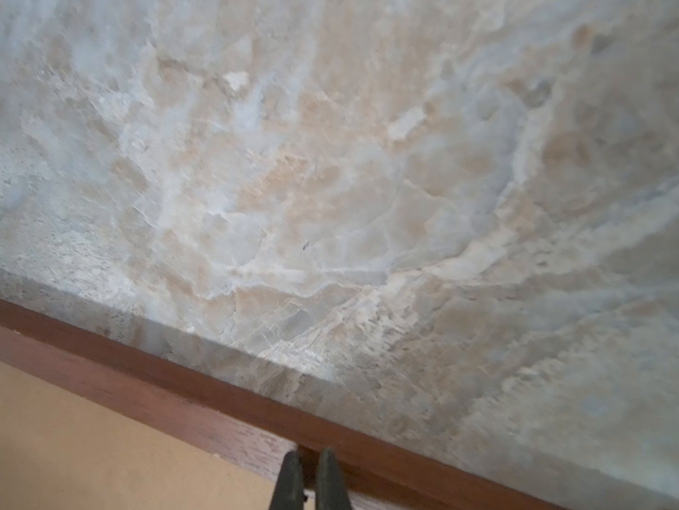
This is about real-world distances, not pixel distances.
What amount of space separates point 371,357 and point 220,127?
0.281 ft

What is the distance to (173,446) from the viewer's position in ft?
0.382

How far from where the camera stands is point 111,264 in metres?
0.128

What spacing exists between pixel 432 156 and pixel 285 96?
4.8 cm

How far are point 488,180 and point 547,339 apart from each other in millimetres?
43

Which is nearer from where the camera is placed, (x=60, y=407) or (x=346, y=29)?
(x=346, y=29)

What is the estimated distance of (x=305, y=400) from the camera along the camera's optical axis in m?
0.111

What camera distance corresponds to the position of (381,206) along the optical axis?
0.333 feet

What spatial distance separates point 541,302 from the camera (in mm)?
94

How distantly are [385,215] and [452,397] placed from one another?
2.13 inches

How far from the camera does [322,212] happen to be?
0.106m

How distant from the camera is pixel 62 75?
0.126 meters

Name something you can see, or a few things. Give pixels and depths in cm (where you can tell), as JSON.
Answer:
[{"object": "thin slit", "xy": [308, 457]}, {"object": "board", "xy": [59, 449], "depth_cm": 13.3}]

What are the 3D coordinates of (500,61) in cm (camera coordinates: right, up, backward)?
(4.1, 4.6, -9.2)

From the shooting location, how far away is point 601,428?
9.2cm

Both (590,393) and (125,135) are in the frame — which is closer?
(590,393)

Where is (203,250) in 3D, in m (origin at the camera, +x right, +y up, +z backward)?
(-0.049, 0.001, -0.117)
